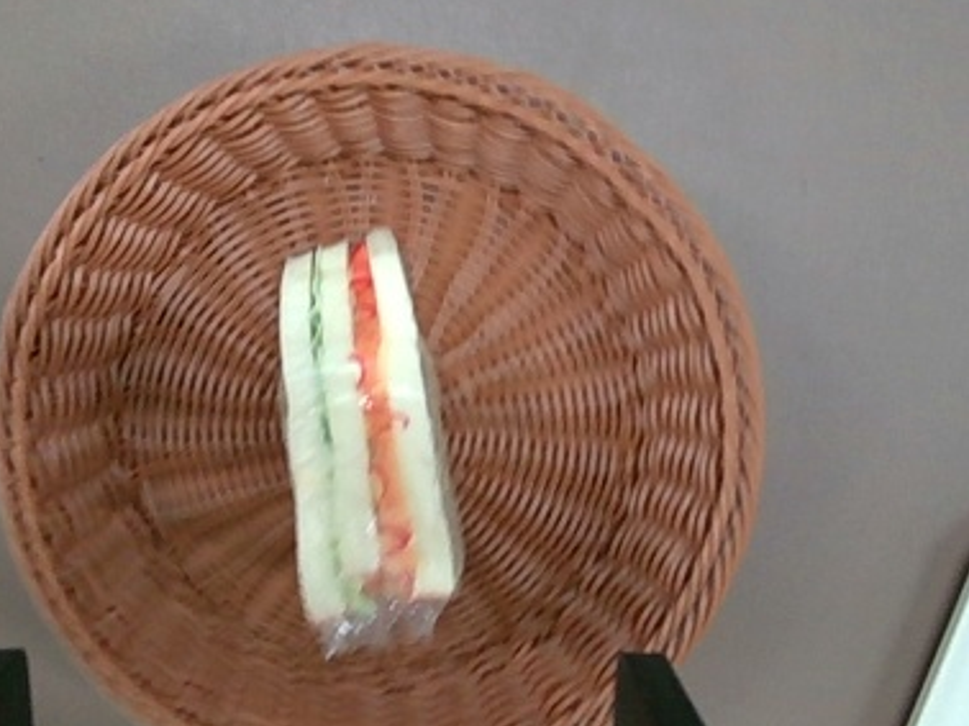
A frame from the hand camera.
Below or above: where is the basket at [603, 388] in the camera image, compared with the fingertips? above
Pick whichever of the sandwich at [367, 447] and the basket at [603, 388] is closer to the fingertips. sandwich
